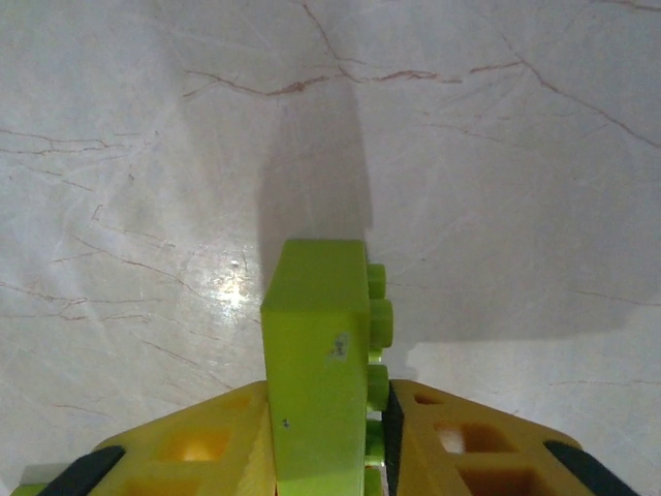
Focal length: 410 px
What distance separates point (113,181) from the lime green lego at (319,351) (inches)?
2.6 in.
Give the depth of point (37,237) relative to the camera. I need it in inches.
4.1 in.
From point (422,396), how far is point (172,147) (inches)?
3.0 in.
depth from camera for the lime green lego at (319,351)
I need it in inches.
2.8 in.
